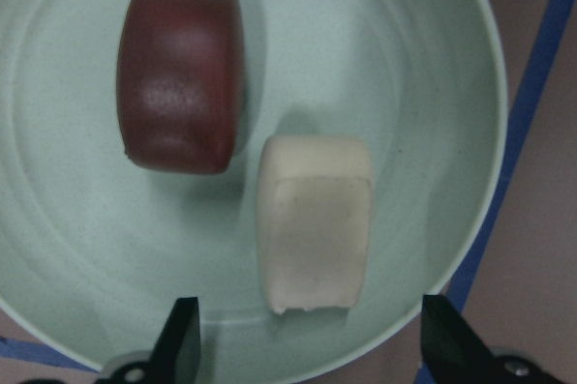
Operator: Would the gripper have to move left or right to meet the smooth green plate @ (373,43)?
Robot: right
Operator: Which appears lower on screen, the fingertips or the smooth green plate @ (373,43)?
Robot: the fingertips
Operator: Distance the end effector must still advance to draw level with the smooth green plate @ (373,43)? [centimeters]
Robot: 1.5
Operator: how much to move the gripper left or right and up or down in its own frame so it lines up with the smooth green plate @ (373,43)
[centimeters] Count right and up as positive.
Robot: [2.4, 9.7]
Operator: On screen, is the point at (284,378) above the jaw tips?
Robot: no
